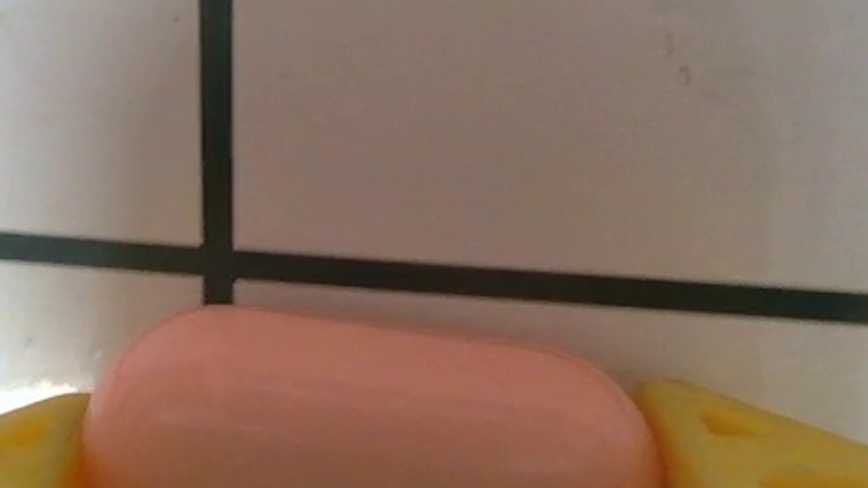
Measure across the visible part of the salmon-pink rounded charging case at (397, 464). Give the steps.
Physical size ≈ 5.6 cm
Edge pixels: (87, 464), (657, 464)
Apparent size = 657 - 87 = 570 px
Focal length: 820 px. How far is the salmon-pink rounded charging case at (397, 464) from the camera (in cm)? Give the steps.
Distance = focal length × physical size / apparent size = 820 × 5.6 / 570 = 8.1 cm
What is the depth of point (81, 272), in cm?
10.0
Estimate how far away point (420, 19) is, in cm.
8.8
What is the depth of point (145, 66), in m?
0.093
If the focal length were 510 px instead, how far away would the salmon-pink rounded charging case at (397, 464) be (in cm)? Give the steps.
Distance = focal length × physical size / apparent size = 510 × 5.6 / 570 = 5.0 cm
